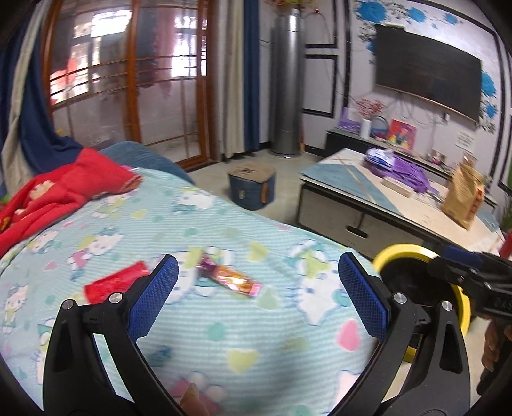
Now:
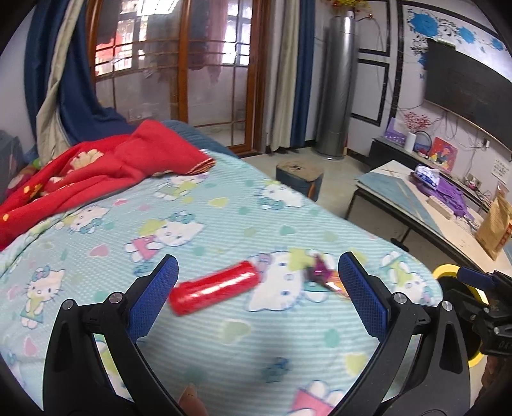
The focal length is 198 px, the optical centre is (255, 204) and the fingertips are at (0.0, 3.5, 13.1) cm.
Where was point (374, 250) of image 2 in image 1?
[282, 241]
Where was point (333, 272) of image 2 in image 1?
[221, 267]
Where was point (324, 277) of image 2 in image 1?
[209, 272]
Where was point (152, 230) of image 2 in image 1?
[86, 245]
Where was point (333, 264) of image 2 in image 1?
[229, 260]
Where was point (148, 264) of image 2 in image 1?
[81, 271]
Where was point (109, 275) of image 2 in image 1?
[56, 283]
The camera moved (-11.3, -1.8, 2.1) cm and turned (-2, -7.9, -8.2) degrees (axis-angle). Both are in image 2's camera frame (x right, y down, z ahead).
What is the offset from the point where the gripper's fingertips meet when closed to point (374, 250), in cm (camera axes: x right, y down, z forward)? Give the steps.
In image 1: (282, 241)
Lens distortion: too large to triangulate
Depth by eye ≈ 26.1 cm
Right of the camera ≈ 18.4 cm
Down from the camera ≈ 7.3 cm
From the fingertips = (right, down, depth) − fingertips = (18.4, 7.3, 26.1) − (0.0, 3.5, 13.1) = (18.4, 3.8, 13.0) cm
Between the fingers? no
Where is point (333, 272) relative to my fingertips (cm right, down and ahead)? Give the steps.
In image 1: (221, 267)
Lens distortion: too large to triangulate
Depth by eye ≈ 21.0 cm
Right of the camera ≈ 9.2 cm
Down from the camera ≈ 8.1 cm
From the fingertips = (right, down, depth) − fingertips = (9.2, 8.1, 21.0) − (0.0, 3.5, 13.1) = (9.2, 4.6, 7.9) cm
Between the fingers? no
